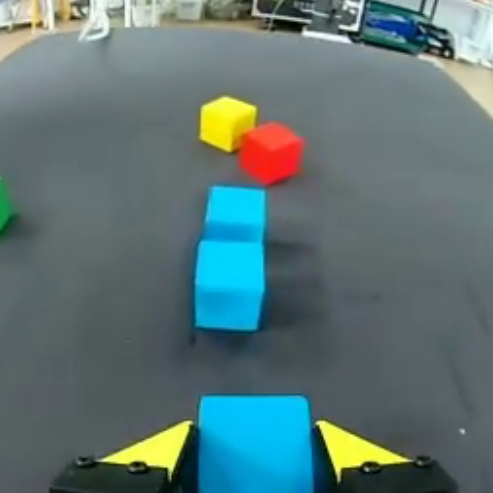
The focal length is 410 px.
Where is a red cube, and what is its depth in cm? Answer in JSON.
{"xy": [271, 151], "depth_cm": 26.2}
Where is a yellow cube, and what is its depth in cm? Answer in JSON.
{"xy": [228, 117], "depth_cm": 28.5}
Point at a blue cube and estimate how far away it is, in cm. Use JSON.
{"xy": [254, 439], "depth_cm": 10.1}
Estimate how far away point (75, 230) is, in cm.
22.6
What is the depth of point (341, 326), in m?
0.203
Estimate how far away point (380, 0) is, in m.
3.357
